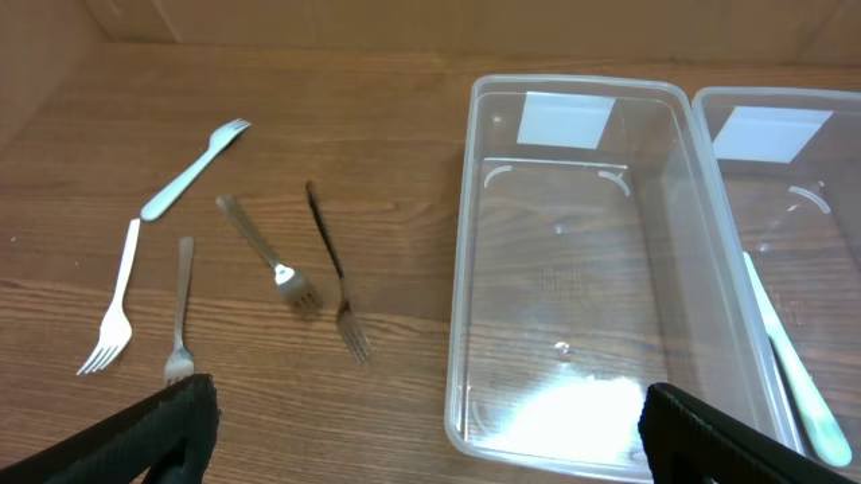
Query: I need the pale plastic fork at (x=115, y=334) at the thin metal fork at (x=351, y=330). Do I move it left or right in the picture?
Result: right
Query: which direction does the white plastic utensil at (x=832, y=449) need to go to line up with the gripper, right or left as seen in the picture?
Result: left
Query: vertically in the picture, does the thin metal fork at (x=351, y=330) go down or up to reach the white plastic utensil at (x=832, y=449)?
Result: down
Query: In the image, to move the white plastic utensil at (x=832, y=449) to the pale plastic fork at (x=115, y=334), is the direction down or up?
Result: up
